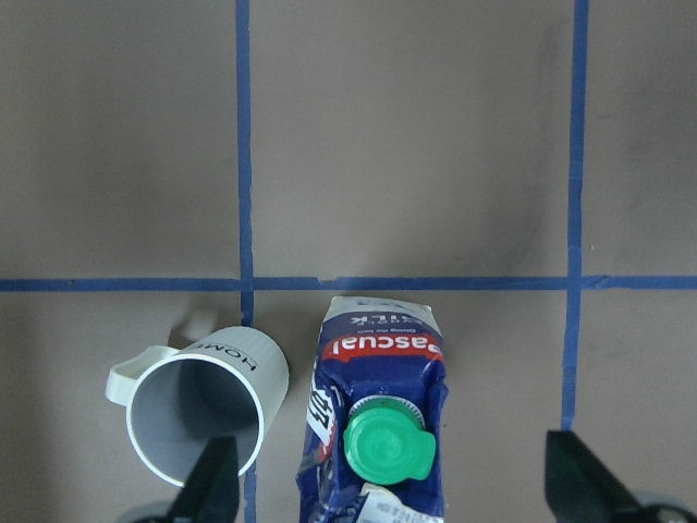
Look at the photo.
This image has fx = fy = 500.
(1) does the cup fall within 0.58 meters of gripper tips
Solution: yes
